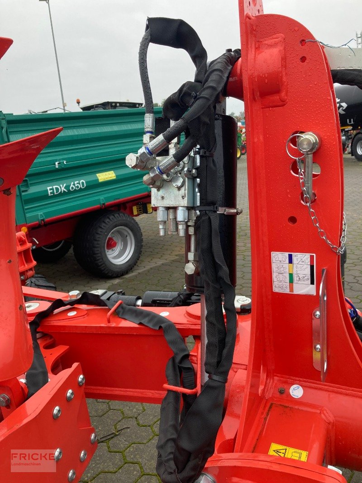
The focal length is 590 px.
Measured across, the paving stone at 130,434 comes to 0.2 m.
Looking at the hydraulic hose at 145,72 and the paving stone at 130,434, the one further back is the paving stone.
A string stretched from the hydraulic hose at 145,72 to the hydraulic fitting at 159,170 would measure 0.2 m.
